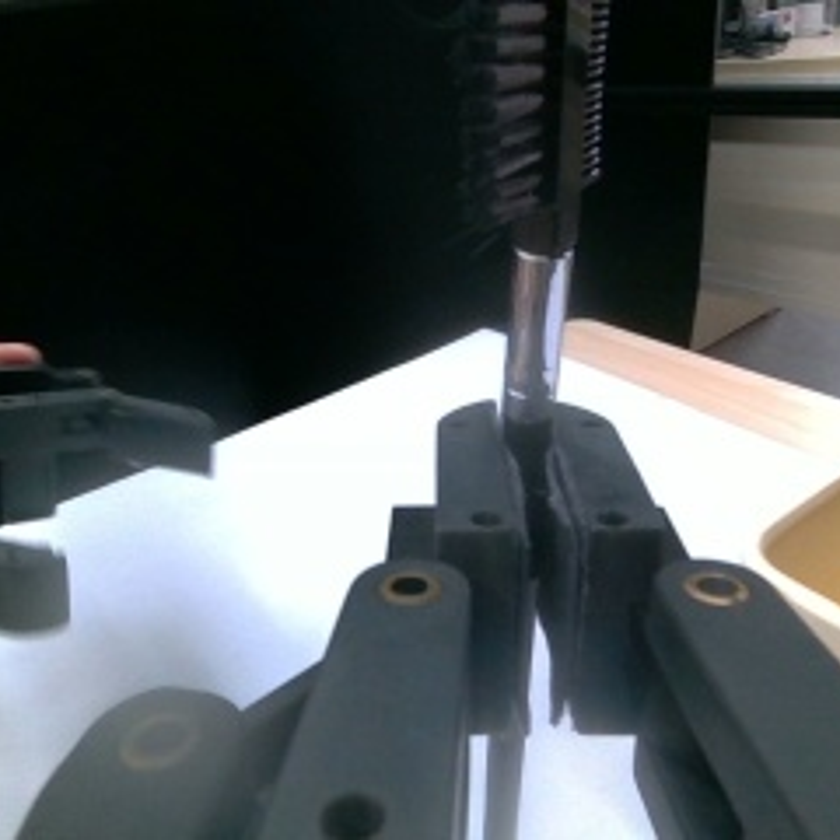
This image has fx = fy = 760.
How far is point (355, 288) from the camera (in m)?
1.15
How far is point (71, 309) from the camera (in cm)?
95.2
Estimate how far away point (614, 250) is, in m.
1.24
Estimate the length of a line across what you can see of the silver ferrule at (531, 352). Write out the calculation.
Actual size ≈ 2.1 cm
Edges: (523, 422), (543, 258)
Size in pixels = √((543 − 523)² + (422 − 258)²) = 165 px
